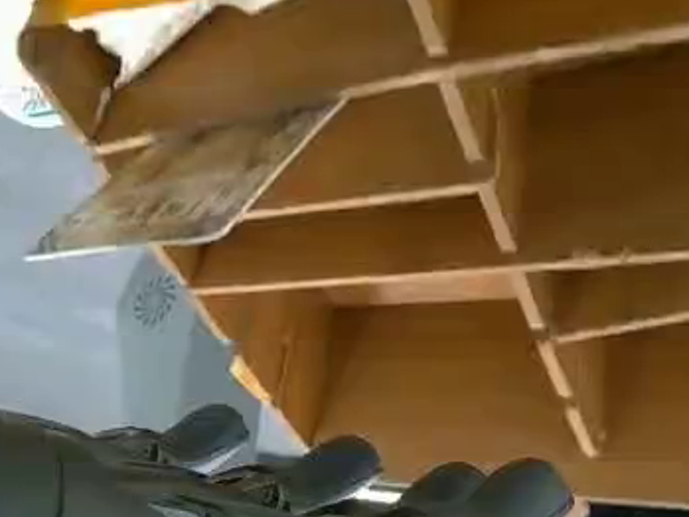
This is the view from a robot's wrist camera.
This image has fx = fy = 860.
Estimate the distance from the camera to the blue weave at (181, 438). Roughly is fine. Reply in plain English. I can't find the blue weave in this picture.
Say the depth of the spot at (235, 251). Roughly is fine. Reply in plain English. Estimated at 10 inches.
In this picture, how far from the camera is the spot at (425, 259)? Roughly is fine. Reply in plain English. Maybe 8 inches.
